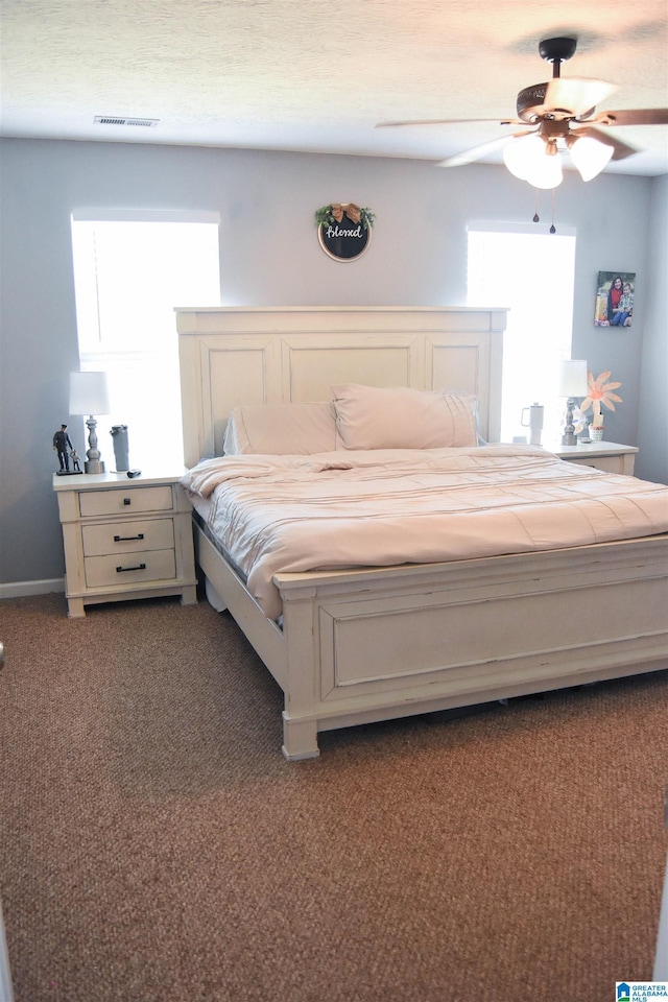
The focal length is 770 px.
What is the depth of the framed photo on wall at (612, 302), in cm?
516.4
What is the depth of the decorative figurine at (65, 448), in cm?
398.8
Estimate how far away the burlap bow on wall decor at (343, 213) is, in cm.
439.5
